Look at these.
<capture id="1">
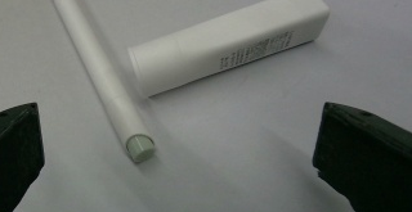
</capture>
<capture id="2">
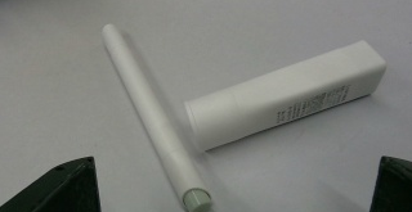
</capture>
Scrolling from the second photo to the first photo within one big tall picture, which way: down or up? Down
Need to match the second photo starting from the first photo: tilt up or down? Up
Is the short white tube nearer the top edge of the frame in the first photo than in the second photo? Yes
